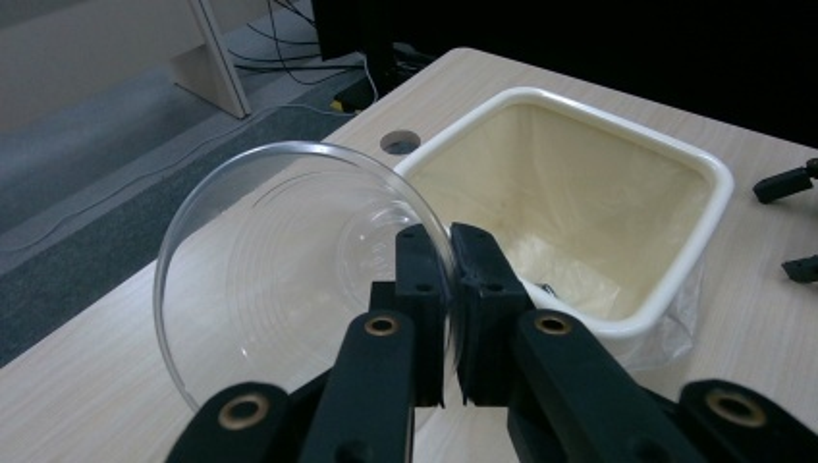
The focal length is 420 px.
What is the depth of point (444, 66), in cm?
62.5
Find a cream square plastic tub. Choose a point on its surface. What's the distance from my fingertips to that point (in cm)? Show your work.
Where the fingertips would meet: pixel (444, 259), depth ≈ 11.4 cm
Cream square plastic tub: pixel (597, 197), depth ≈ 31.9 cm
Ahead = object depth - fingertip depth = 31.9 - 11.4 = 20.5 cm
Right of the fingertips ≈ 13.4 cm
Down from the fingertips ≈ -3.4 cm
Straight-line distance = √(ahead² + right² + down²) = √(20.5² + 13.4² + (-3.4)²) = 24.7 cm
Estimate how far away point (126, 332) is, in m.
0.36
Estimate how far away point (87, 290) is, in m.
1.20
